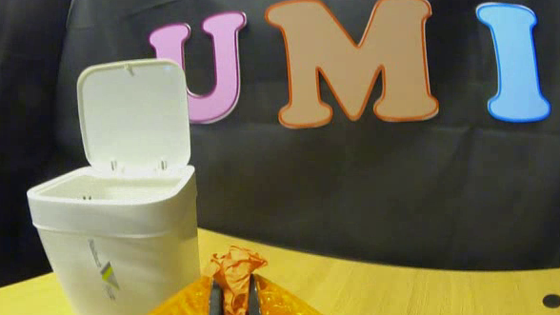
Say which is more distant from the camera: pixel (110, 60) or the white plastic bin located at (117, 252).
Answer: Pixel (110, 60).
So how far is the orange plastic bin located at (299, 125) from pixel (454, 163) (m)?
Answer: This image doesn't seem to have an orange plastic bin in it.
